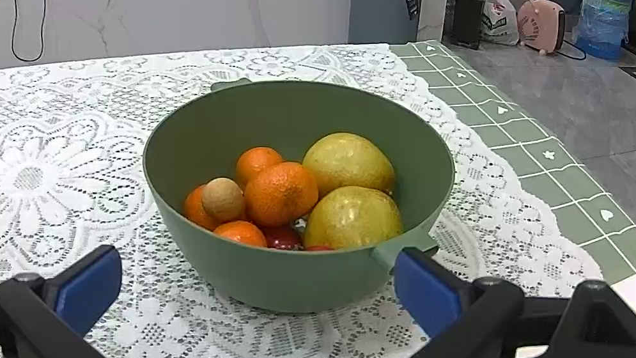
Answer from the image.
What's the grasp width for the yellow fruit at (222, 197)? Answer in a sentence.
Edge to edge, the yellow fruit at (222, 197) spans 26 mm.
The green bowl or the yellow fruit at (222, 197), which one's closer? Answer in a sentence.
Of the yellow fruit at (222, 197) and the green bowl, the one in front from the camera's view is the yellow fruit.
